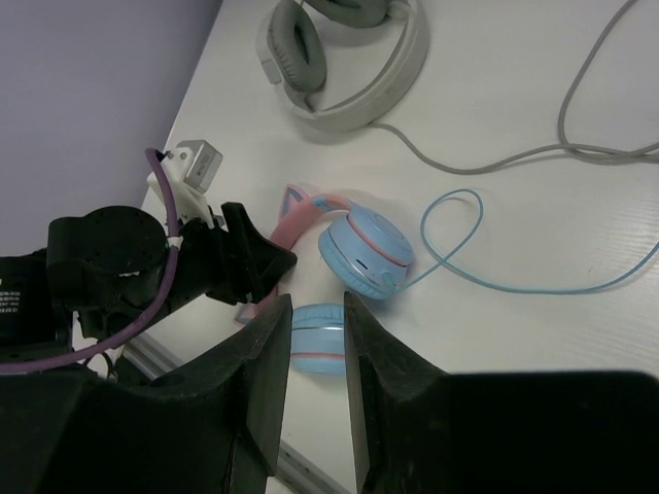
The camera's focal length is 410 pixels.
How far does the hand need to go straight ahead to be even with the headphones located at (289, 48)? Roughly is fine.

378 millimetres

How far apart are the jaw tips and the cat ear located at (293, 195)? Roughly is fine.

342 millimetres

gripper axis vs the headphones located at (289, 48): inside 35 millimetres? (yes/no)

No

